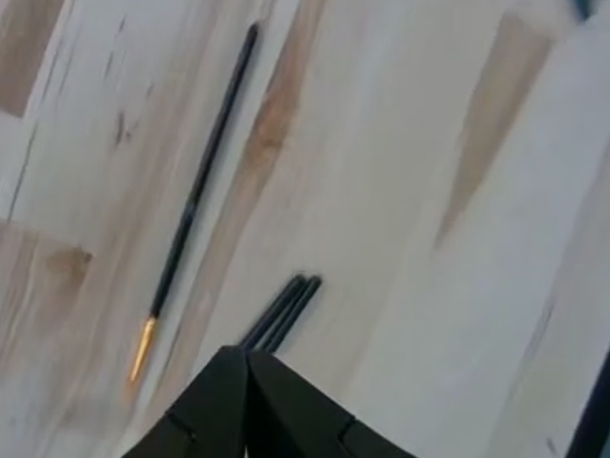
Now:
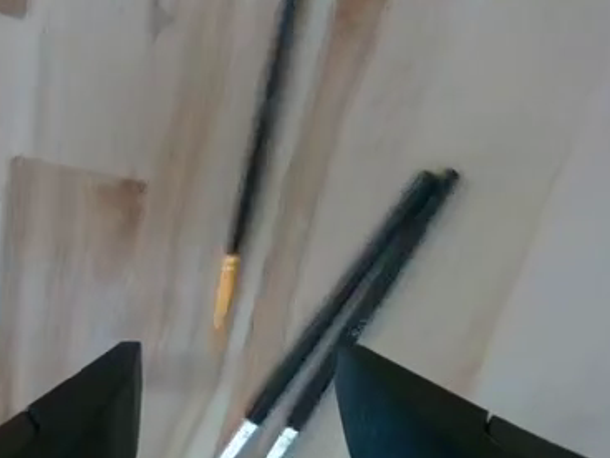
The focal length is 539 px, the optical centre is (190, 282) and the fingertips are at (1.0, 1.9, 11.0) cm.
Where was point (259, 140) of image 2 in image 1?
[184, 233]
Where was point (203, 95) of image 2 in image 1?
[145, 195]
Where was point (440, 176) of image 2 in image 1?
[309, 280]
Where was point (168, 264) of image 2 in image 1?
[99, 322]
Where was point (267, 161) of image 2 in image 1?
[187, 250]
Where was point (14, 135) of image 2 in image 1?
out of view
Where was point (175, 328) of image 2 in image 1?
[97, 378]
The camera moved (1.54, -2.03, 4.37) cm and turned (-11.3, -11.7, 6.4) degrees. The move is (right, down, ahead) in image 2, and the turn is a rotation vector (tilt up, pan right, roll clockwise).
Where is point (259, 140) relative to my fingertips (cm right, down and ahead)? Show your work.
Match in image 1: (184, 233)
Lens distortion: small
Corrected for the turn = (184, 233) rotated by (11.3, 11.7, -6.4) degrees = (285, 115)
Disparity in x = 285 - 259 = 26 px
Pixels from centre = 285 - 190 = 95 px
Depth = (focal length * move right - pixels from centre * move ahead) / disparity = (539 * 1.54 - 95 * 4.37) / 26 = (830.06 - 415.15) / 26 = 414.91 / 26 = 16.0 cm
Right of the camera = (x - centre x) * depth / focal length = (259 - 190) * 16.0 / 539 = 2.0 cm
Down from the camera = (y - centre y) * depth / focal length = (140 - 282) * 16.0 / 539 = -4.2 cm
From the fingertips = (right, down, depth) - fingertips = (2.0, -4.2, 16.0) - (1.0, 1.9, 11.0) = (1.0, -6.1, 5.0) cm
Between the fingers? no
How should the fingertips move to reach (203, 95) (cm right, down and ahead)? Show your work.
Match in image 1: (145, 195)
Lens distortion: small
Corrected for the turn = (145, 195) rotated by (11.3, 11.7, -6.4) degrees = (240, 80)
Disparity in x = 240 - 203 = 37 px
Pixels from centre = 240 - 190 = 50 px
Depth = (focal length * move right - pixels from centre * move ahead) / disparity = (539 * 1.54 - 50 * 4.37) / 37 = (830.06 - 218.5) / 37 = 611.56 / 37 = 16.5 cm
Right of the camera = (x - centre x) * depth / focal length = (203 - 190) * 16.5 / 539 = 0.4 cm
Down from the camera = (y - centre y) * depth / focal length = (95 - 282) * 16.5 / 539 = -5.7 cm
From the fingertips = (right, down, depth) - fingertips = (0.4, -5.7, 16.5) - (1.0, 1.9, 11.0) = (-0.6, -7.6, 5.5) cm
Between the fingers? no
